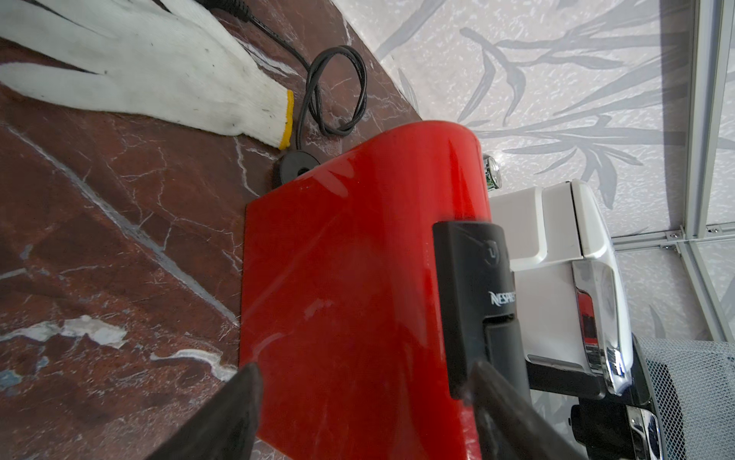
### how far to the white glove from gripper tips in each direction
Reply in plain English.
I can touch the white glove with my fingertips by moving 162 millimetres left, 102 millimetres up and 186 millimetres forward.

